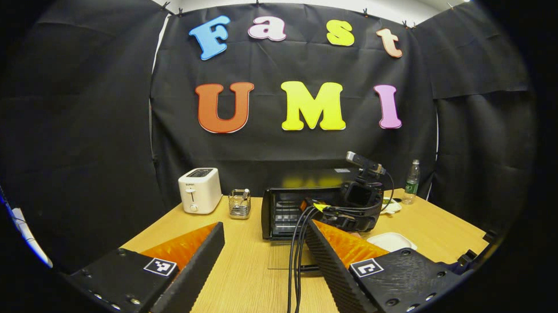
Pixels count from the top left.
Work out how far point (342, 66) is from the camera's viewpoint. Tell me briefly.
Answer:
Depth: 85.9 cm.
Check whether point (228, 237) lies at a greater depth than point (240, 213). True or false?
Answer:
False
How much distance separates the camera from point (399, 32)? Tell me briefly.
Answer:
76.4 cm from the camera.
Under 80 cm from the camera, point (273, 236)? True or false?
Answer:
True
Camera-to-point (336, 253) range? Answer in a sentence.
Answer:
Point (336, 253) sits about 9.6 cm away.
